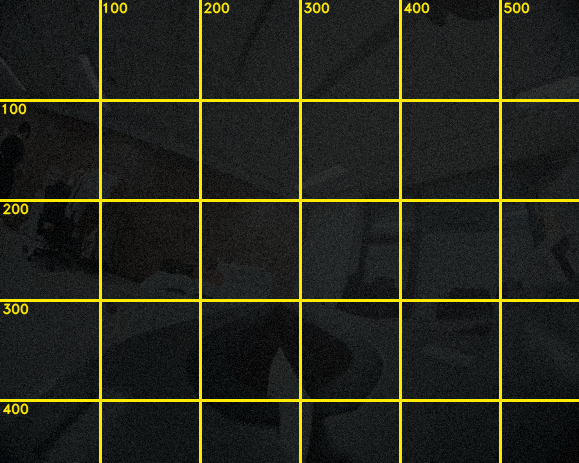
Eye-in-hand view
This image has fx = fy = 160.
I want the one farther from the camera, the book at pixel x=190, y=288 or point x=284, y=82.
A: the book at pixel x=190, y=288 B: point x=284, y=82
B
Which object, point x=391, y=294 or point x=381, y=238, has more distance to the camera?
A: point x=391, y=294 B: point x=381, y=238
B
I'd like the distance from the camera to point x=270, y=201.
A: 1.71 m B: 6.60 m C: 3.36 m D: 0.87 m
C
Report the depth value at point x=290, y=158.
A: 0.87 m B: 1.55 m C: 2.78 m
C
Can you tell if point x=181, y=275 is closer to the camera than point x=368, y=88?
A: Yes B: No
A
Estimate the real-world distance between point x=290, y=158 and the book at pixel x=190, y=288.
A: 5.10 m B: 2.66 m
B
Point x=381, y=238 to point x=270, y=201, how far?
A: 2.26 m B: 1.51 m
A
